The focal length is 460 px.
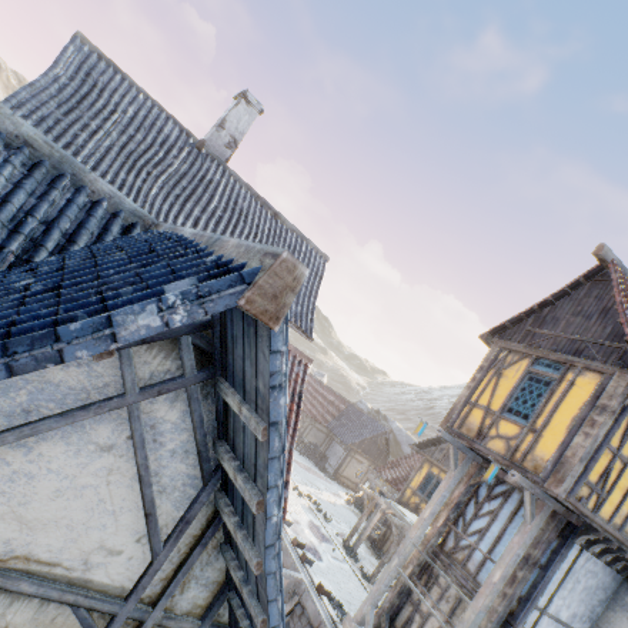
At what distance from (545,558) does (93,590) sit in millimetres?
11374

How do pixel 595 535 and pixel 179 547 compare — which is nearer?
pixel 179 547

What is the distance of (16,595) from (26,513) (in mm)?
559

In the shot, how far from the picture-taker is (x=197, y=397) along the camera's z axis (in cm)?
289

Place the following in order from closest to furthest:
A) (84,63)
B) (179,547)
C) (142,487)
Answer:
(142,487)
(179,547)
(84,63)

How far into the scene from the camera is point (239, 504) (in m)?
2.84

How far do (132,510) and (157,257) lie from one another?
164cm

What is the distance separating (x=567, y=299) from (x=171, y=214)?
1101 cm

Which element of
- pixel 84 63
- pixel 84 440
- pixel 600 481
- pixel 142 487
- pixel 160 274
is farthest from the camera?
pixel 84 63

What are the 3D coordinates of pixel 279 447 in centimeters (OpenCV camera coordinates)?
(-19, 68, 231)

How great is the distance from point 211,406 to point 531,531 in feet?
34.5

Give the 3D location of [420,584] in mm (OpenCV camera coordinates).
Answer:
(2936, 7582, 12740)

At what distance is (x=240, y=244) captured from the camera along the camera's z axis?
248 cm

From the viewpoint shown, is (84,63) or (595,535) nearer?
(595,535)

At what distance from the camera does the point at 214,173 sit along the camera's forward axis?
1432cm

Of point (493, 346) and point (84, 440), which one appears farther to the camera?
point (493, 346)

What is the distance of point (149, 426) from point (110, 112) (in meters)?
11.9

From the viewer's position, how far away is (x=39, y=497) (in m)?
2.58

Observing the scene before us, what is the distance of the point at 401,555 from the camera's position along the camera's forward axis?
507 inches

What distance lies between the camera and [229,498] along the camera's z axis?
9.92ft

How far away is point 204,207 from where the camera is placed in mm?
13574

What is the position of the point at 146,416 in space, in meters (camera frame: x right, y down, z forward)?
(-1.06, 0.64, 2.78)

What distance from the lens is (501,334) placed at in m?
13.9
